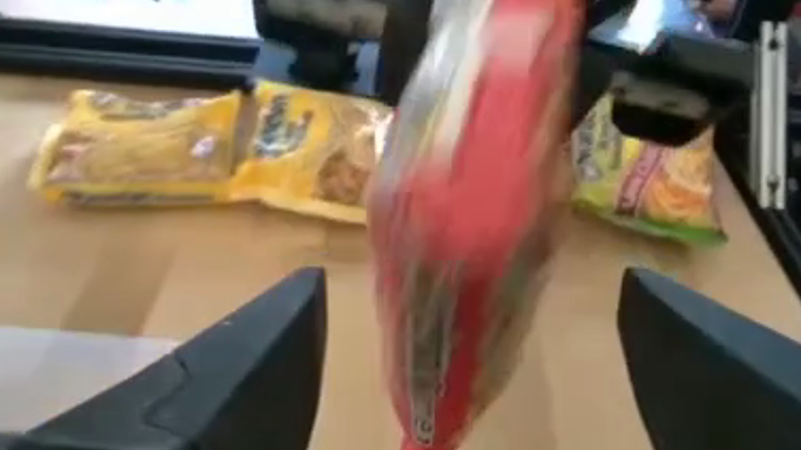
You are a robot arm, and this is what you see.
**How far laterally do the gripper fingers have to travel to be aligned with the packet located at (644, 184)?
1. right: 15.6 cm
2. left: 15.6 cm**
1

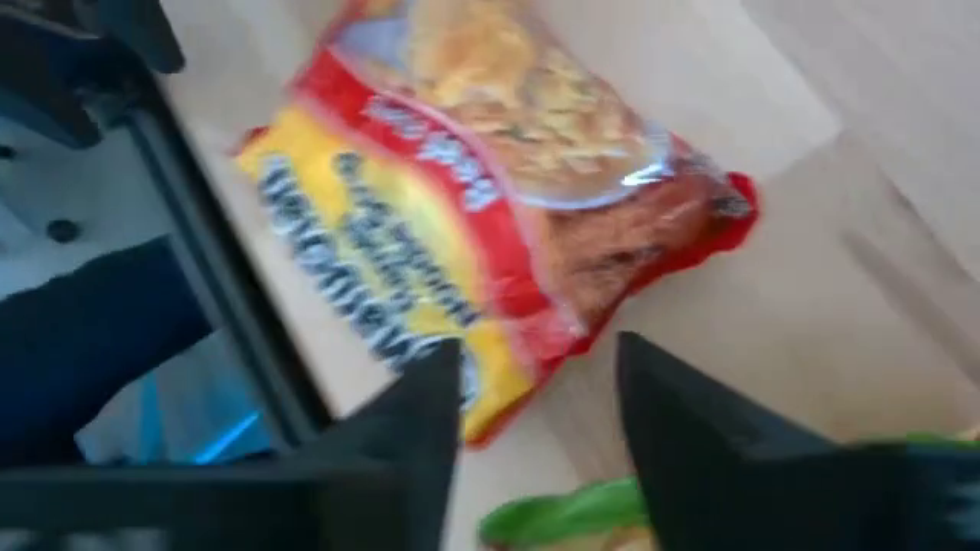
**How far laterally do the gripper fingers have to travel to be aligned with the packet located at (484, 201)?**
left: 1.2 cm

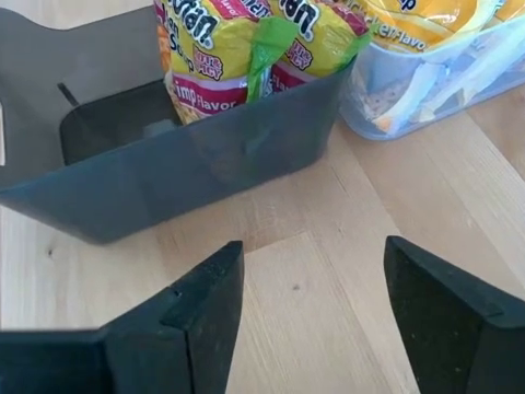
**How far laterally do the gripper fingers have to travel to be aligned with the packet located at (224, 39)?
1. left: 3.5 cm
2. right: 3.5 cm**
1

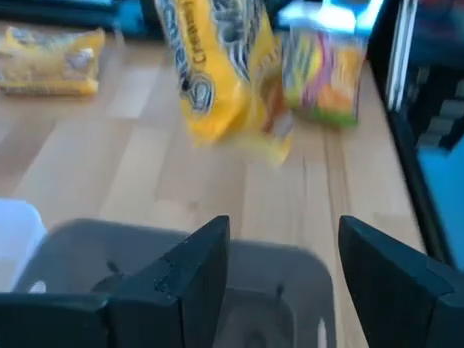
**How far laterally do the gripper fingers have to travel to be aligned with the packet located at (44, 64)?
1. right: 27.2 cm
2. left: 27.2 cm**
2

